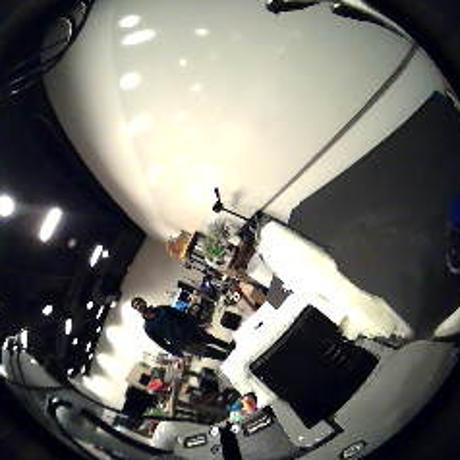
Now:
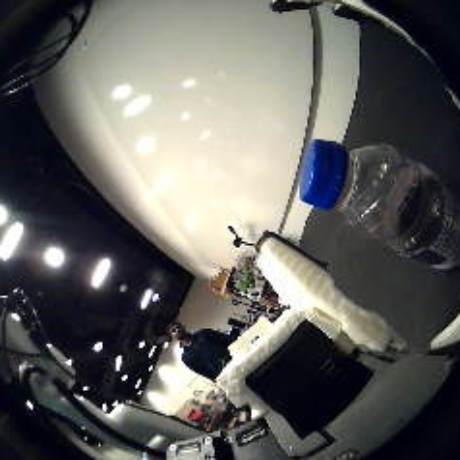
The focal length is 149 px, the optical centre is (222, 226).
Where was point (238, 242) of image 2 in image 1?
[218, 208]
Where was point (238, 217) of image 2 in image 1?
[226, 181]
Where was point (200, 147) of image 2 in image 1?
[220, 91]
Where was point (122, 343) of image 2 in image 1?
[70, 304]
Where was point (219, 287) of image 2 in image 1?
[178, 250]
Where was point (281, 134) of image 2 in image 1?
[319, 115]
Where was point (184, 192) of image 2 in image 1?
[172, 138]
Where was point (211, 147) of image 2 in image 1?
[235, 96]
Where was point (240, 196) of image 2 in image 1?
[241, 159]
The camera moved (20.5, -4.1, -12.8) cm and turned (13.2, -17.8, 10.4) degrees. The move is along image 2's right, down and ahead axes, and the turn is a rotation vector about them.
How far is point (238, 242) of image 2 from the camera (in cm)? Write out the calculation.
Same point in image 1: (218, 208)
Lens distortion: small
Without the rotation = (218, 208) rotated by (-13.2, 17.8, -10.4) degrees = (265, 239)
Shift in x = 265 - 238 = 27 px
Pixels from centre = 265 - 222 = 43 px
Depth = (focal length * move right - pixels from centre * move ahead) / shift = (149 * 20.5 - 43 * (-12.8)) / 27 = (3054.5 - (-550.4)) / 27 = 3604.9 / 27 = 133.5 cm
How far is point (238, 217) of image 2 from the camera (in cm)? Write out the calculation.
Same point in image 1: (226, 181)
Lens distortion: small
Without the rotation = (226, 181) rotated by (-13.2, 17.8, -10.4) degrees = (268, 211)
Shift in x = 268 - 238 = 30 px
Pixels from centre = 268 - 222 = 46 px
Depth = (focal length * move right - pixels from centre * move ahead) / shift = (149 * 20.5 - 46 * (-12.8)) / 30 = (3054.5 - (-588.8)) / 30 = 3643.3 / 30 = 121.4 cm
